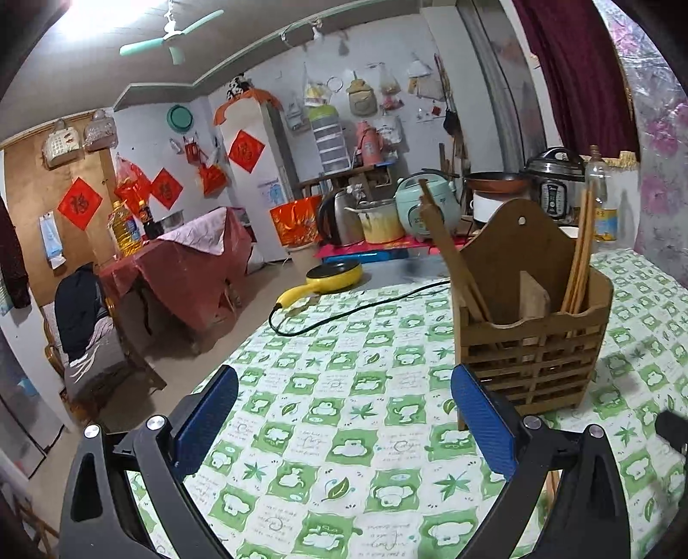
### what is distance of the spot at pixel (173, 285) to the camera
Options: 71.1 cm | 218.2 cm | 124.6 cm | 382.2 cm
124.6 cm

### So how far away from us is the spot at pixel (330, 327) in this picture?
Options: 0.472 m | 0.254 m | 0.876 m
0.472 m

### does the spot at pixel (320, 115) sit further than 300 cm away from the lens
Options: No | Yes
No

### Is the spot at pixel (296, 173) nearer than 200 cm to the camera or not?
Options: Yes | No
No

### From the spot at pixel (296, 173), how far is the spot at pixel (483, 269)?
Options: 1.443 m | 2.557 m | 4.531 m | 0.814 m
2.557 m

